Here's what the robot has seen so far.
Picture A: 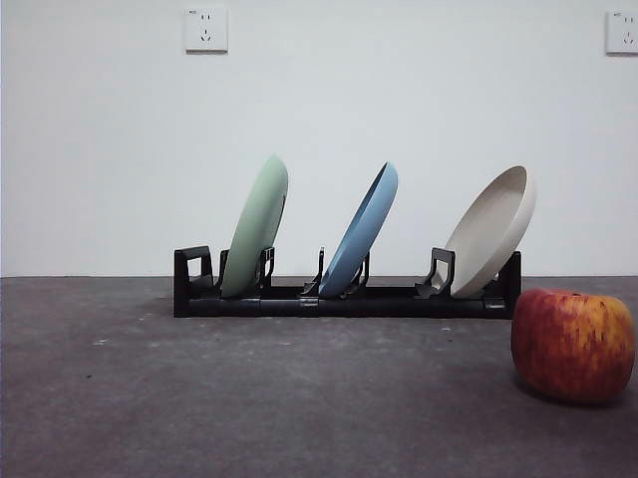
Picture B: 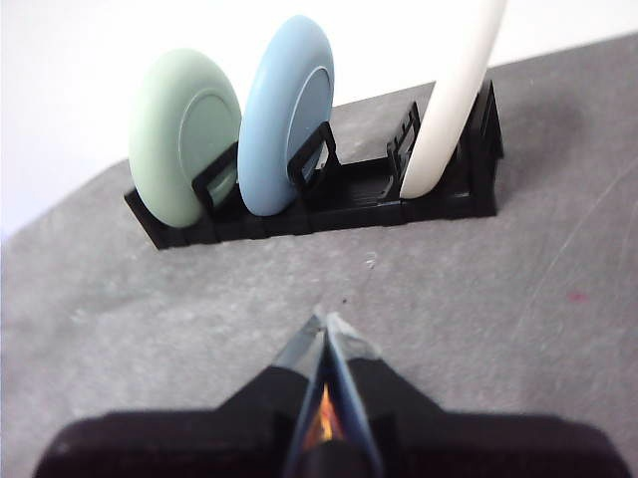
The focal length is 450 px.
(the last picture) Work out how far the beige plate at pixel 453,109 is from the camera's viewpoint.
The camera is 31.1 cm from the beige plate at pixel 453,109.
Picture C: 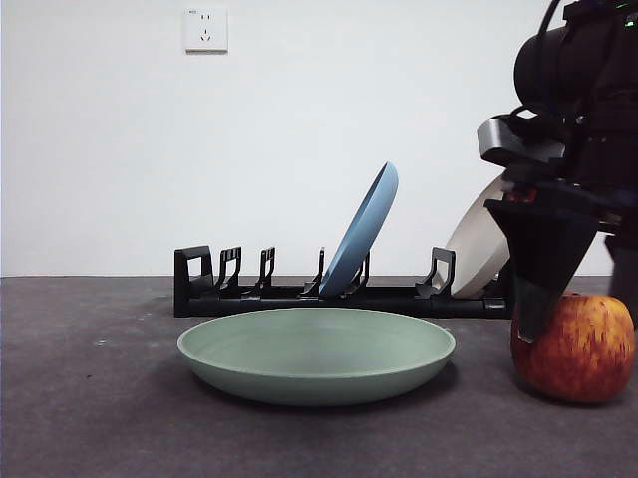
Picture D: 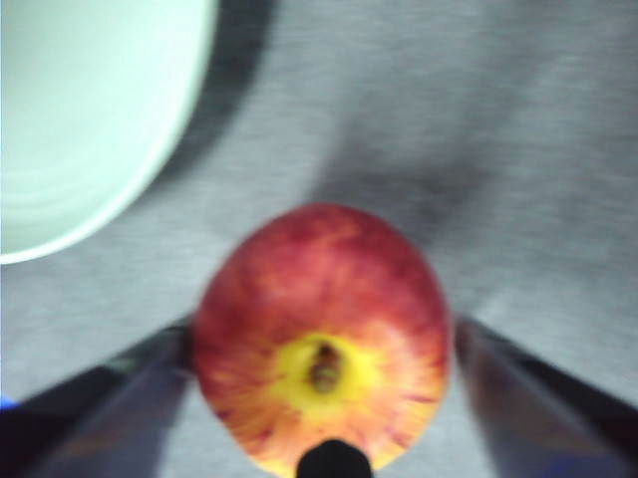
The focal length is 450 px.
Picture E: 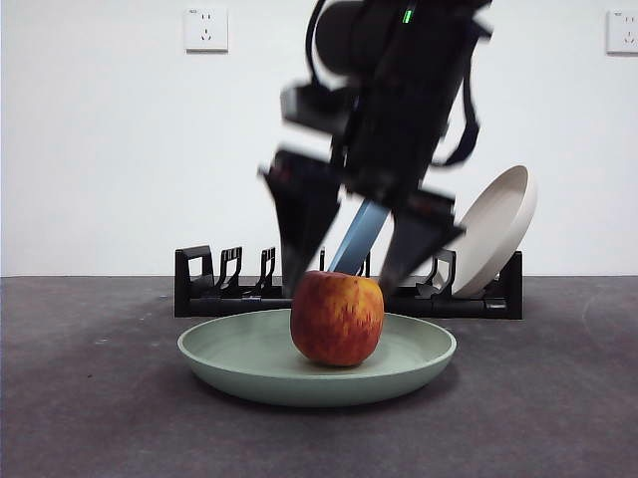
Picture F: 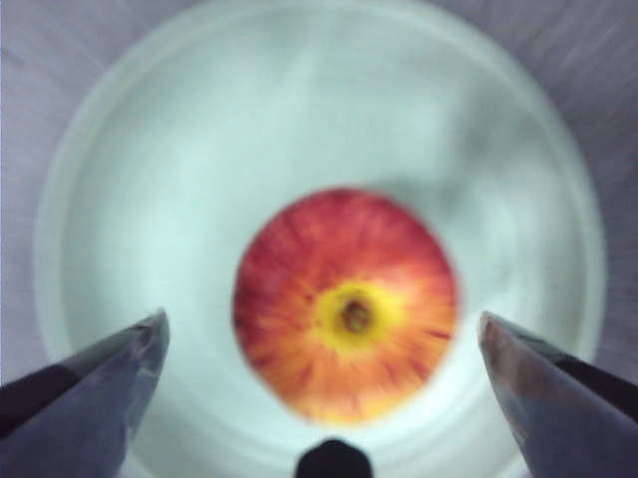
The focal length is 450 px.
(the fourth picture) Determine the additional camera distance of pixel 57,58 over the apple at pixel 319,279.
Just about 6.5 cm.
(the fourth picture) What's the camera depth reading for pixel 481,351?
Pixel 481,351 sits about 11.2 cm away.
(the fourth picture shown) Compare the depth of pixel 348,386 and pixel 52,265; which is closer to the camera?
Pixel 348,386 is closest.
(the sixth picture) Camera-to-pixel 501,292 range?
That's 18.0 cm.
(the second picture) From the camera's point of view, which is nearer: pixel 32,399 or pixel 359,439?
I'd say pixel 359,439.
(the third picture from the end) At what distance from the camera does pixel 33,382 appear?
Close to 20.2 cm.
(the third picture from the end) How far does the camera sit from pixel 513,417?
Roughly 10.0 cm.
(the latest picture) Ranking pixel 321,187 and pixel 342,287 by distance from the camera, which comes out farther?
The more distant is pixel 321,187.
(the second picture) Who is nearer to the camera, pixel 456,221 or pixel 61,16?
Pixel 456,221 is in front.
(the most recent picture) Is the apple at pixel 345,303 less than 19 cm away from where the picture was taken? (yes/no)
yes
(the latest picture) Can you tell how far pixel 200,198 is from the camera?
Approximately 19.3 cm.
